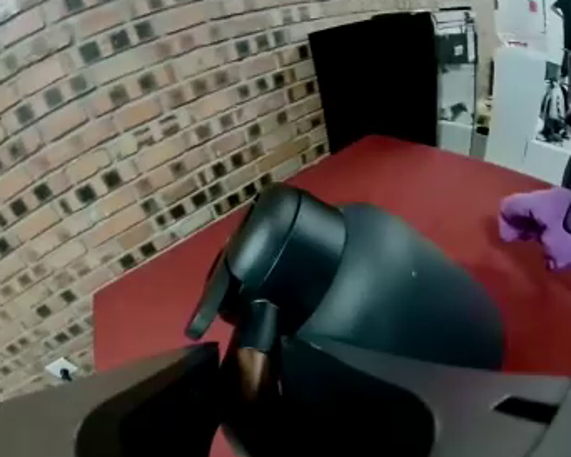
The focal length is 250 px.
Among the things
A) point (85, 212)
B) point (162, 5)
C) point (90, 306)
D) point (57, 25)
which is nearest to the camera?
point (57, 25)

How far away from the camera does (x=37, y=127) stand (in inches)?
14.80

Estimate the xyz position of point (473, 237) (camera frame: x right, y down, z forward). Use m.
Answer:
(0.282, 0.018, 0.342)

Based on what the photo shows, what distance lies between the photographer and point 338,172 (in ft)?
1.838

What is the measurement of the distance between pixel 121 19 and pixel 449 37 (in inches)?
76.50

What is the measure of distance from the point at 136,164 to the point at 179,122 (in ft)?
0.525

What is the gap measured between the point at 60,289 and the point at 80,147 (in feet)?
1.401

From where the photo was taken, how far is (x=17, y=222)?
421 millimetres

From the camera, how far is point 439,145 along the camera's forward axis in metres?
0.607

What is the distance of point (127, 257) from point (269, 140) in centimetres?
57.6

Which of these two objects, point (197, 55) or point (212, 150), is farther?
point (212, 150)

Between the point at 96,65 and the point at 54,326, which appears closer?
the point at 96,65

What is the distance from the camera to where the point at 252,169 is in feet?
2.598

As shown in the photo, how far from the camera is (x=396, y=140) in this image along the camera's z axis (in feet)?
2.045

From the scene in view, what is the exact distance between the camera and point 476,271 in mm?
301

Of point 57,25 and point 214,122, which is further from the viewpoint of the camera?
point 214,122

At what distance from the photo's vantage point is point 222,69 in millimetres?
589

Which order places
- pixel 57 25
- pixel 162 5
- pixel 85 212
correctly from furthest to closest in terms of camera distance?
pixel 85 212 → pixel 162 5 → pixel 57 25

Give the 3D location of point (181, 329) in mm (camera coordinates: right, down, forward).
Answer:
(-144, 147, 326)

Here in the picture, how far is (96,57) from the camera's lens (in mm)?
392

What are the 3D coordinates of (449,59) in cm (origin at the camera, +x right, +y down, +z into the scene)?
(121.8, -116.4, 143.4)

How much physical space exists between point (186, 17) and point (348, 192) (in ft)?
1.905

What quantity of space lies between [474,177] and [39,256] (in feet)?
3.432
